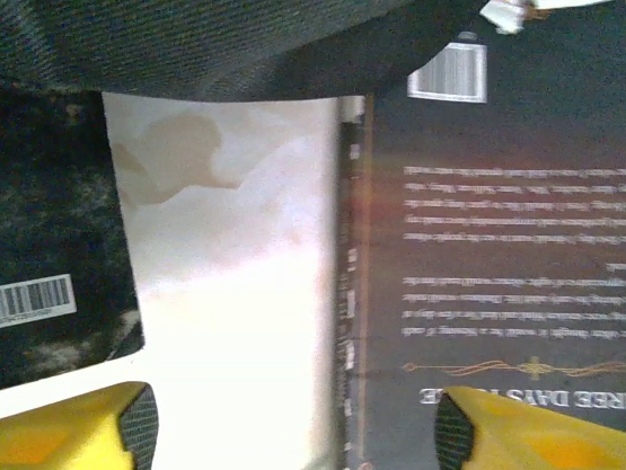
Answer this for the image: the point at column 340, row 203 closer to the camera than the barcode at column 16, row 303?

nope

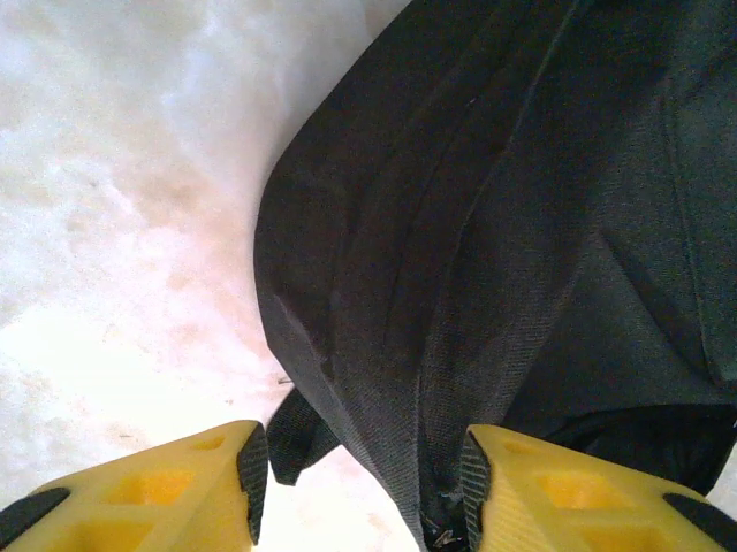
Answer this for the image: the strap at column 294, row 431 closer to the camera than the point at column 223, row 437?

nope

